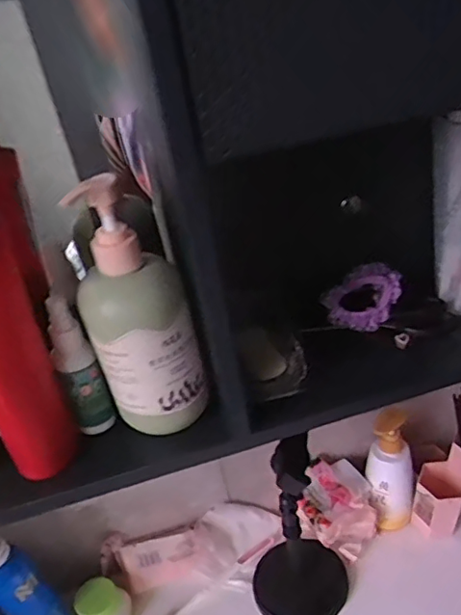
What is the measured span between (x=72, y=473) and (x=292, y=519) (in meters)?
0.229

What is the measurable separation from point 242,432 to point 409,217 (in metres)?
0.246

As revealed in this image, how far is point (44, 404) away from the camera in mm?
415

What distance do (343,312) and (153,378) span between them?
0.186 metres

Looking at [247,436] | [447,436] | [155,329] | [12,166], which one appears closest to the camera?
[155,329]

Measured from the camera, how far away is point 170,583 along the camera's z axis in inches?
25.47

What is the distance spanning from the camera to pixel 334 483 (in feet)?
2.127

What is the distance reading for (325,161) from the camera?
0.502 m

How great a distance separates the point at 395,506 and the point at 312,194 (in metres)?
0.381

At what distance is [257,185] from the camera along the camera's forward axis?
1.722 feet

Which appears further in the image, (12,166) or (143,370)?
(12,166)

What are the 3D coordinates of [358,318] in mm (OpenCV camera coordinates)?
(114, 11, 497)

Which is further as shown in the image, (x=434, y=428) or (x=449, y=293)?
(x=434, y=428)

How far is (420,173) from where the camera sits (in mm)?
485

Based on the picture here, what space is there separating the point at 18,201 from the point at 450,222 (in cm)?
36.1

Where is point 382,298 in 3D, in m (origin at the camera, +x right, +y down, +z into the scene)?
(0.138, -0.007, 0.507)

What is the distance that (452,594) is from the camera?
0.613 metres

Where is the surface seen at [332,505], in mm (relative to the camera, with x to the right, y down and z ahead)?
(119, 231, 625)

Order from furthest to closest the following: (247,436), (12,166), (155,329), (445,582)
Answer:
(445,582) → (12,166) → (247,436) → (155,329)

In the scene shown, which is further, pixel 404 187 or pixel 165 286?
pixel 404 187

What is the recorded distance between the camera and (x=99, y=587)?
2.021 ft

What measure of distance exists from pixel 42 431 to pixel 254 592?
14.21 inches

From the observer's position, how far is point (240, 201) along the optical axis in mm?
527
